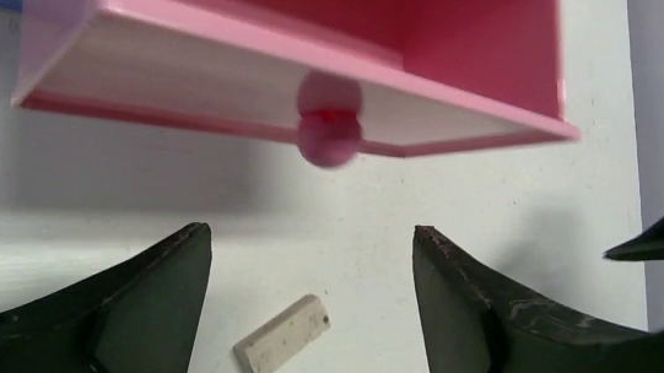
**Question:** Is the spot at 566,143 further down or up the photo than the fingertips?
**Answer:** up

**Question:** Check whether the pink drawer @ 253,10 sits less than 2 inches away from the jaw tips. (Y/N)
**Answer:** N

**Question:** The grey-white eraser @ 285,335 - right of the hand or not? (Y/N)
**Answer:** N

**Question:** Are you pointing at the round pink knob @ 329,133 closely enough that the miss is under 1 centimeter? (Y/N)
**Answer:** N

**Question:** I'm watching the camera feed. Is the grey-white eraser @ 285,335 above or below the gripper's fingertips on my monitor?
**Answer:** below

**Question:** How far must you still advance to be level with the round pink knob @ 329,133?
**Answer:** approx. 11 millimeters

